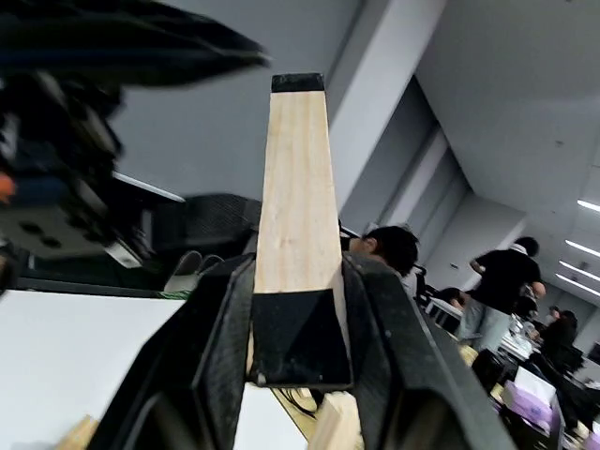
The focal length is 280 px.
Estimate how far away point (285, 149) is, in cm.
12.5
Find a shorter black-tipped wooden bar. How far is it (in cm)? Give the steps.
Position in the image: (291, 82)
Edge pixels: (272, 83), (322, 81)
Size in pixels = √((322 - 272)² + (83 - 81)²) = 50 px
True size ≈ 2.6 cm
Depth = focal length · true size / size in pixels = 280 · 2.6 / 50 = 14.6 cm
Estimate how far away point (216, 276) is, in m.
0.076
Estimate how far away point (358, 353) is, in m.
0.073
